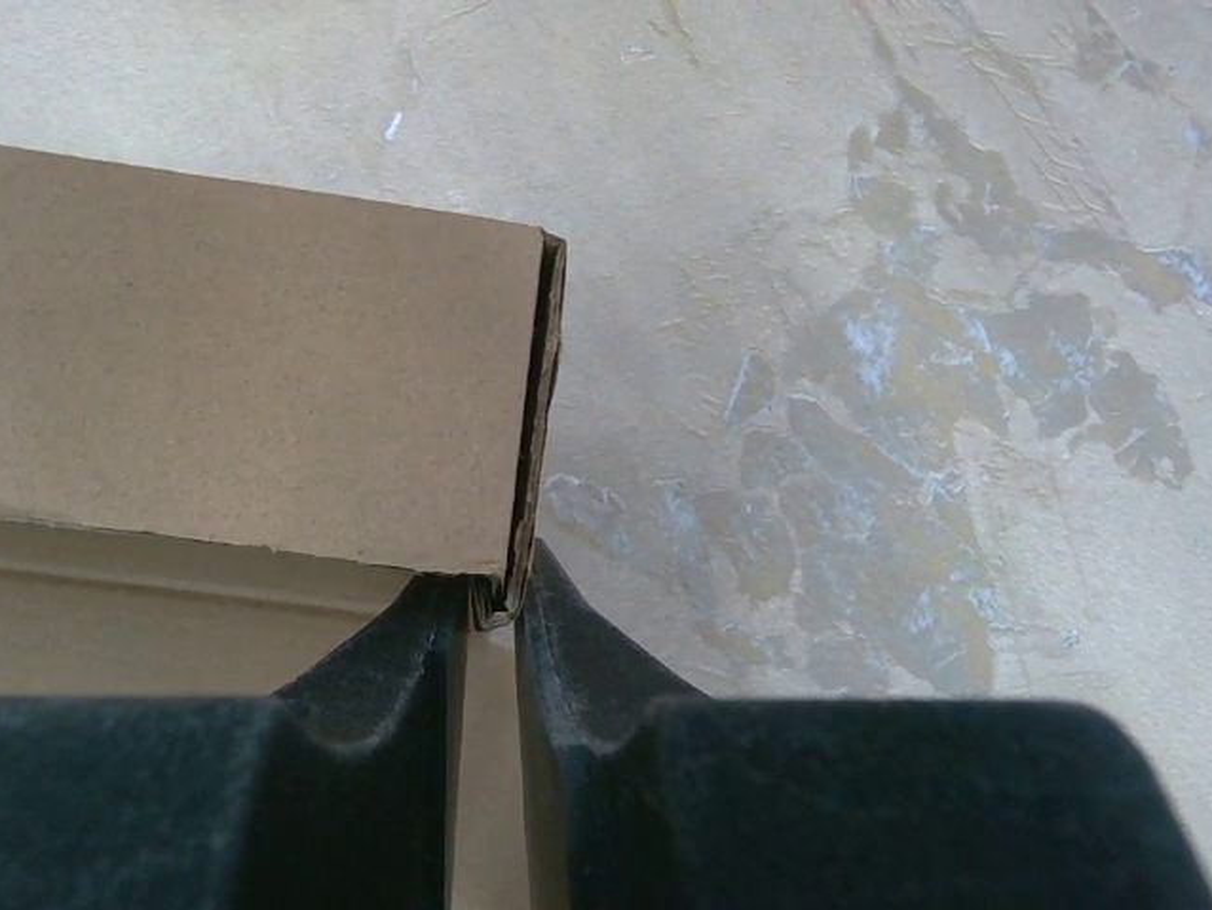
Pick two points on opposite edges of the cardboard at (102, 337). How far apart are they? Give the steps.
Actual size ≈ 4.7 cm
Opposite edges: (73, 524), (129, 167)
Size in pixels = sqrt((129 - 73)^2 + (524 - 167)^2) = 361 px
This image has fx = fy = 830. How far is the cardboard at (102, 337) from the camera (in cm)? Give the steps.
Distance = focal length * actual size / size in pixels = 830 * 4.7 / 361 = 10.8 cm
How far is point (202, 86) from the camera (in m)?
0.219
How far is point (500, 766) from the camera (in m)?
0.179
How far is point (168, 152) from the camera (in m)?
0.213
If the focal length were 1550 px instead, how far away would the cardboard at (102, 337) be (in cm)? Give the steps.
Distance = focal length * actual size / size in pixels = 1550 * 4.7 / 361 = 20.2 cm
